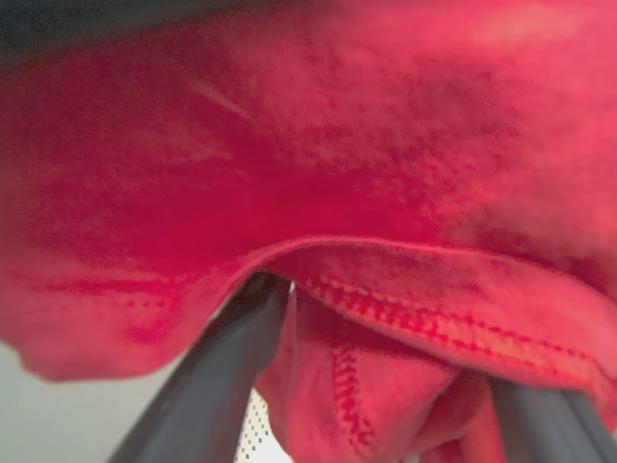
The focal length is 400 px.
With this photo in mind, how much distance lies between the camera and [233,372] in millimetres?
73

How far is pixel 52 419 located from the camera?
0.647 meters

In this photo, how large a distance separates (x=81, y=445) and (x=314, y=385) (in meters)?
0.673

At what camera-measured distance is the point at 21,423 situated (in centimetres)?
64.8

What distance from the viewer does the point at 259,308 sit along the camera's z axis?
8.3 centimetres

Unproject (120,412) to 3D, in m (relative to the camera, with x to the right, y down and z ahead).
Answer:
(-0.283, 0.275, 0.640)

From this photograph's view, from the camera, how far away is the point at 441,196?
6.8cm

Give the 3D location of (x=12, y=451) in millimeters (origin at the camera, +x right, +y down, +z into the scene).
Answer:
(-425, 317, 616)

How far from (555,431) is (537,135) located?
4.7cm

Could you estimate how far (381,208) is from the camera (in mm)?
72

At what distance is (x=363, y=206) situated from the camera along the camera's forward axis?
0.072 m

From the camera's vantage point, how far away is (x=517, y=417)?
60 millimetres

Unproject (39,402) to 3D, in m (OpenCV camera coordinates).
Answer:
(-0.419, 0.269, 0.672)

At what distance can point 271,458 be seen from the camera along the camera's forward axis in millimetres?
541
